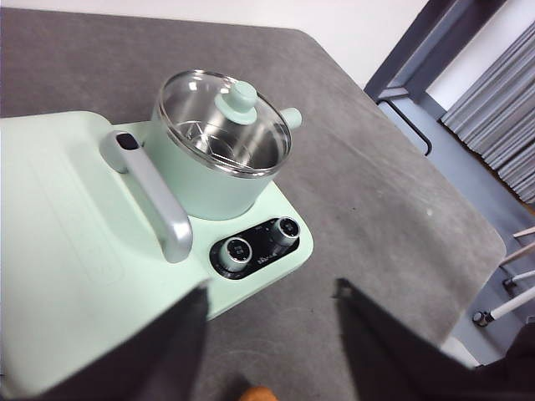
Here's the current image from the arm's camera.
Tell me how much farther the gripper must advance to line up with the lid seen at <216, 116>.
The lid seen at <216, 116>: 313 mm.

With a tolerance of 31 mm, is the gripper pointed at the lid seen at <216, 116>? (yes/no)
no

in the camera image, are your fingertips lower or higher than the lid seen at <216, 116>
The fingertips are lower in the camera image.

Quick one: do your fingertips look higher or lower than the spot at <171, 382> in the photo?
In the photo, the fingertips appear higher than the spot at <171, 382>.

